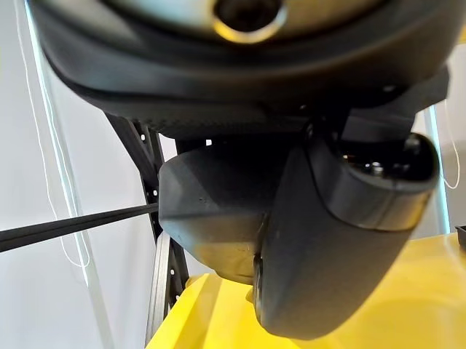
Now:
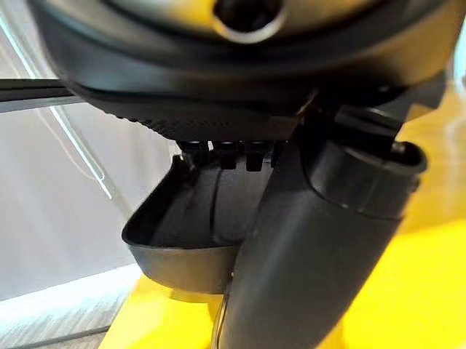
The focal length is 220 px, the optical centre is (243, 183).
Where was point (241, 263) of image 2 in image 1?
on the gripper
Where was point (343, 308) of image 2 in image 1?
on the gripper
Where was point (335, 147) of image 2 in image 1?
on the gripper
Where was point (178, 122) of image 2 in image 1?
on the gripper
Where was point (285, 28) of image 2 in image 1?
on the gripper
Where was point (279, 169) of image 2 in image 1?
on the gripper
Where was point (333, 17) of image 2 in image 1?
on the gripper
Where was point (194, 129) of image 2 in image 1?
on the gripper
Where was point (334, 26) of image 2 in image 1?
on the gripper
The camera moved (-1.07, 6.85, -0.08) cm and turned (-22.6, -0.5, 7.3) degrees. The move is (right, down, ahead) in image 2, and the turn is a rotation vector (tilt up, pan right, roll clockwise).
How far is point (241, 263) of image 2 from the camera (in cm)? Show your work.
In image 1: it moves with the camera, so can't triangulate
Depth ≈ 8.3 cm
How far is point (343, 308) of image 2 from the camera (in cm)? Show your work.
In image 1: it moves with the camera, so can't triangulate
Depth ≈ 7.1 cm
